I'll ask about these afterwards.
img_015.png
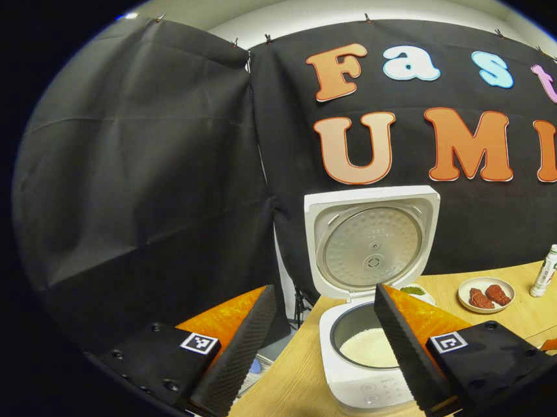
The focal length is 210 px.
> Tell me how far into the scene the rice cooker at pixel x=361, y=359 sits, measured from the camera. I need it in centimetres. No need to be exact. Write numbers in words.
twenty-eight centimetres
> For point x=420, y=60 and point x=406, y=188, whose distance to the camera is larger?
point x=420, y=60
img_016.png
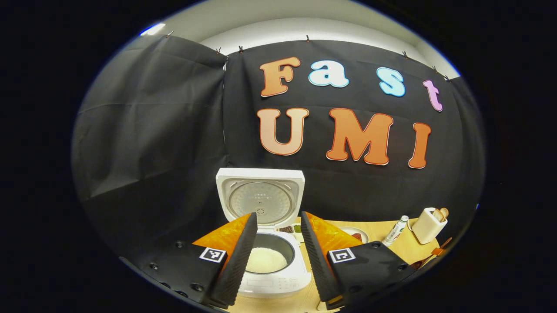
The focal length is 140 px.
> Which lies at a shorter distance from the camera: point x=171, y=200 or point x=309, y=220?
point x=309, y=220
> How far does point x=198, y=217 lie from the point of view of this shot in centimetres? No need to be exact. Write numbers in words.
seventy-three centimetres
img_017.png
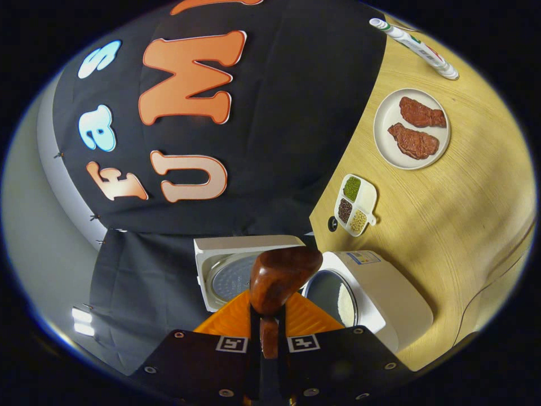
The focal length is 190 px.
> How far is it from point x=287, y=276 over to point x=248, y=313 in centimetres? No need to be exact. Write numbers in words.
five centimetres
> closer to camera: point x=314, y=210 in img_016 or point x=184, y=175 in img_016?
point x=184, y=175 in img_016
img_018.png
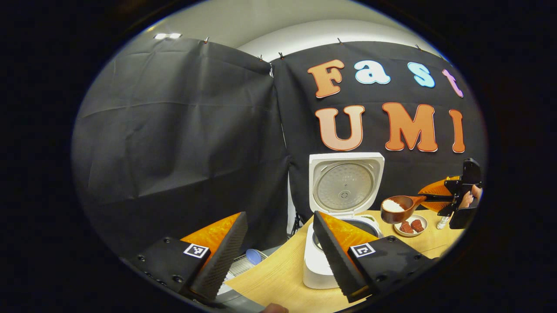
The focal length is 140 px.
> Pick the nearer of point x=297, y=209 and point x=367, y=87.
point x=367, y=87
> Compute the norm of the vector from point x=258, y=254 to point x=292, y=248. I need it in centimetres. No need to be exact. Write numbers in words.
sixty-seven centimetres
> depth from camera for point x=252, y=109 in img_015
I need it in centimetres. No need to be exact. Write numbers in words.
ninety-five centimetres
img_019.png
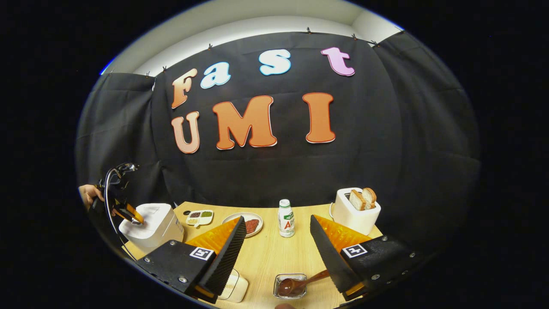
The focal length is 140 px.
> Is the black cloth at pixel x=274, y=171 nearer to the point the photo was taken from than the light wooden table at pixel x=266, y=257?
nope
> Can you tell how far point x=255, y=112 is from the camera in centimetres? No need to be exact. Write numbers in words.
seventy-one centimetres
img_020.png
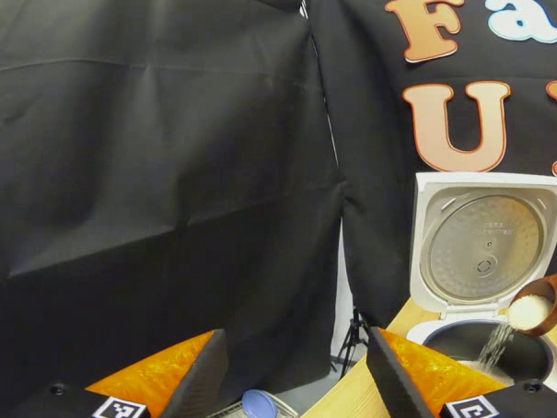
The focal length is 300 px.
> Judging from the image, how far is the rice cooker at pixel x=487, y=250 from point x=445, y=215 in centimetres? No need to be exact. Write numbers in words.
ten centimetres
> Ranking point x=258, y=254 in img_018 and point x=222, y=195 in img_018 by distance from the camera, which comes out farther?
point x=258, y=254 in img_018
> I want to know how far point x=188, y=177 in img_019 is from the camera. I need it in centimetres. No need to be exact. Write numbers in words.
ninety-four centimetres
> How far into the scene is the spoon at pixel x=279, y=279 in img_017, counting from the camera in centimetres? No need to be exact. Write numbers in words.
eight centimetres
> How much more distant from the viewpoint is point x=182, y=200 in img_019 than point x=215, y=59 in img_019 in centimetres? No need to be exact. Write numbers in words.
thirty-five centimetres
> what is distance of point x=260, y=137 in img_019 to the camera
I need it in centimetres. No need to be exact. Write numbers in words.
seventy-four centimetres
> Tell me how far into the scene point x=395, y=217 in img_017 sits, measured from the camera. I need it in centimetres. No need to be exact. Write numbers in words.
thirty-six centimetres
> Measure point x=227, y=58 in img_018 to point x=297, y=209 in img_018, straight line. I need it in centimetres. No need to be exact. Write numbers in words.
one hundred fifty centimetres
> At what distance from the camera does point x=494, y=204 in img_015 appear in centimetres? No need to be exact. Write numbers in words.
forty-six centimetres
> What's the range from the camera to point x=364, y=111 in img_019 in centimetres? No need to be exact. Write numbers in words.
sixty-three centimetres
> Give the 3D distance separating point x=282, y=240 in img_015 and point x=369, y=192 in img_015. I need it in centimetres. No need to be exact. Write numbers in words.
seventy-eight centimetres
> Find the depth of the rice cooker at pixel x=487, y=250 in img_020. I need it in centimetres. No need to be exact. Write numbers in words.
thirty-four centimetres
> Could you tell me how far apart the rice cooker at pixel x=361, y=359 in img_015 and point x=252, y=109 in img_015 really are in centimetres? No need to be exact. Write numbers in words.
one hundred sixteen centimetres
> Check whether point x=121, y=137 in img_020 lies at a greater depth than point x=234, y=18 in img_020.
nope
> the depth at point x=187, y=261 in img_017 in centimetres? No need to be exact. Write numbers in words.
eighty-six centimetres
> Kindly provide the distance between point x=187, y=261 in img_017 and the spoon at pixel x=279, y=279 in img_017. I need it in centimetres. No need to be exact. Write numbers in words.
ninety-five centimetres
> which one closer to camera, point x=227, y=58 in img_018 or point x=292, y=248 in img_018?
point x=292, y=248 in img_018
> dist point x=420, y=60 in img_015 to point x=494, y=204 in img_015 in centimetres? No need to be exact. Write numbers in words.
seventy-four centimetres
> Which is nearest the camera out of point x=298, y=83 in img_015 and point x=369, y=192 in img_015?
point x=369, y=192 in img_015
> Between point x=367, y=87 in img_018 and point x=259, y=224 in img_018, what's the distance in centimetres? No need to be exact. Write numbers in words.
one hundred twenty-seven centimetres
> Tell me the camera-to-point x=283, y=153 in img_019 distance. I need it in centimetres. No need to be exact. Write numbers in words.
seventy-five centimetres
